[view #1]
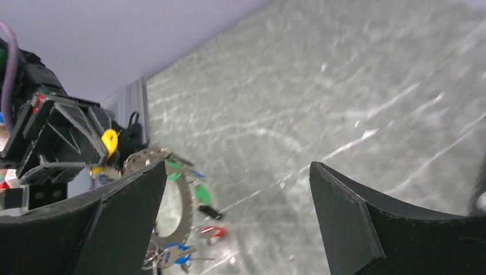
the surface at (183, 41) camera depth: 28.9 inches
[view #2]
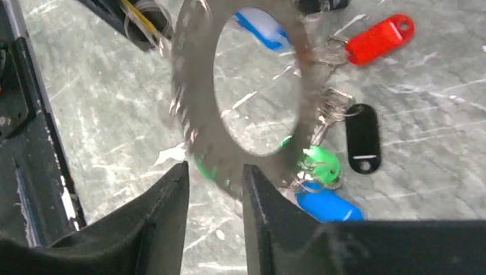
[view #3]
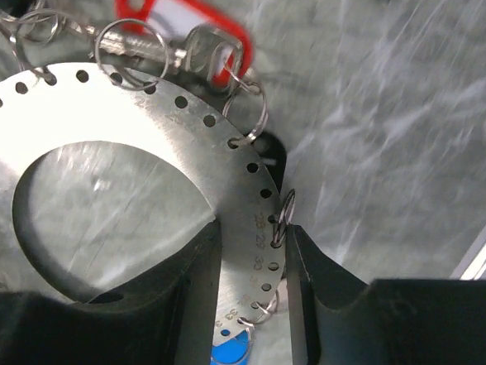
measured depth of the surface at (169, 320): 2.5 inches
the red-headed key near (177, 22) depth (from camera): 4.9 inches
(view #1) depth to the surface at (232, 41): 26.9 inches
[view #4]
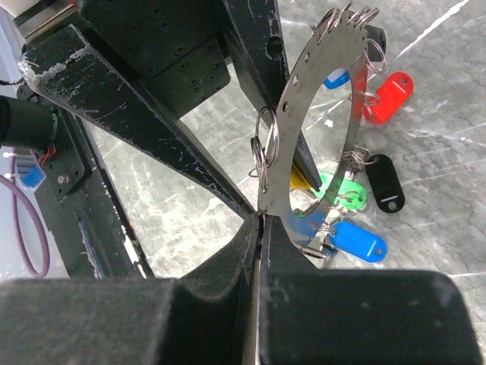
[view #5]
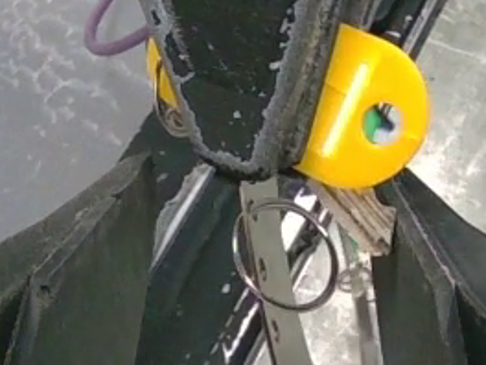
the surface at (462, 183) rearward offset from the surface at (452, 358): 12.3 inches
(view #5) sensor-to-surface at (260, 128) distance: 4.5 inches
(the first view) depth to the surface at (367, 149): 15.4 inches
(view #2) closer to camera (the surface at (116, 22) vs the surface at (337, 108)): The surface at (116, 22)
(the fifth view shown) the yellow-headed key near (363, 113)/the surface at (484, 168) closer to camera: The yellow-headed key near (363, 113)
